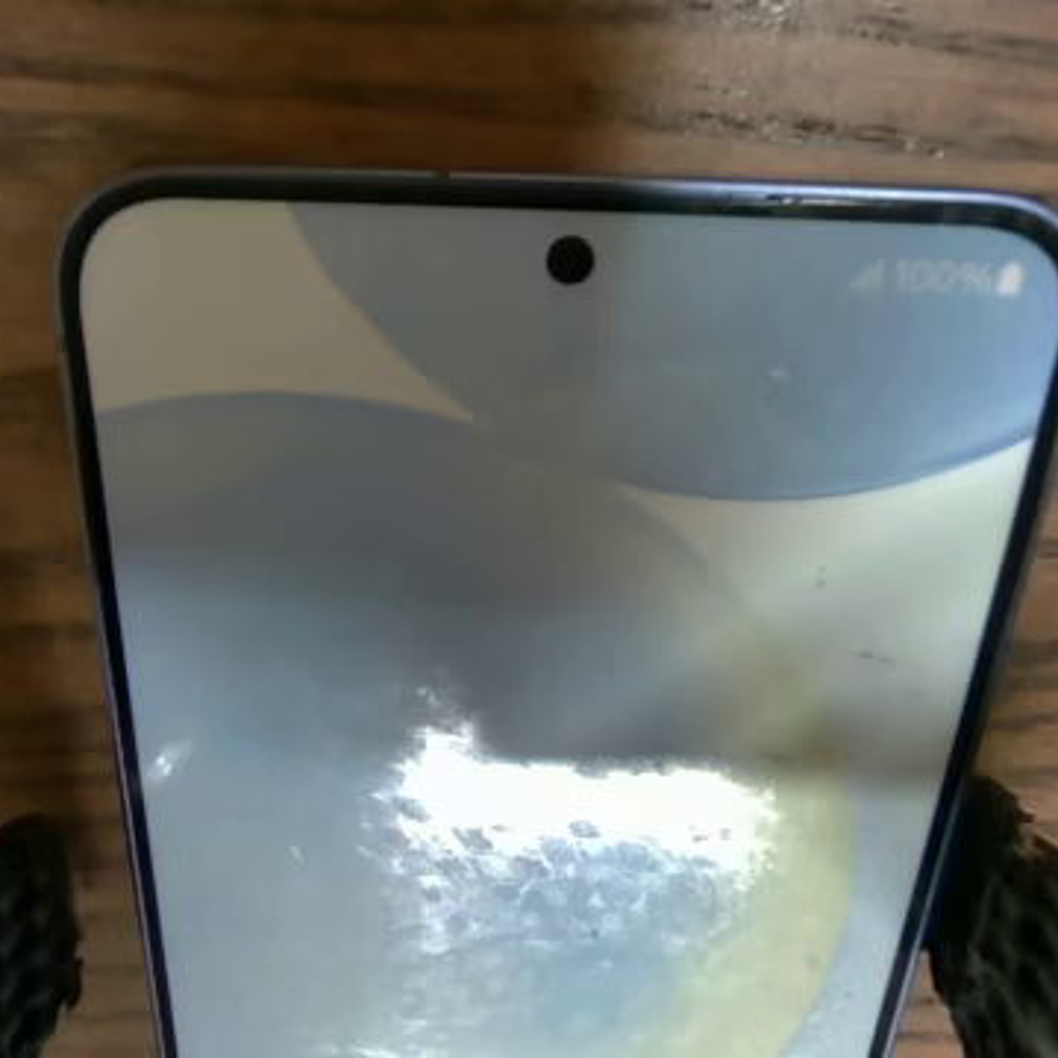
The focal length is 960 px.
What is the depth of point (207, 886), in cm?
9.3
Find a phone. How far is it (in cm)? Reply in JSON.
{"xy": [568, 454], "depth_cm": 7.7}
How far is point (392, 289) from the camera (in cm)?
7.3
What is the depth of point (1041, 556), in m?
0.084
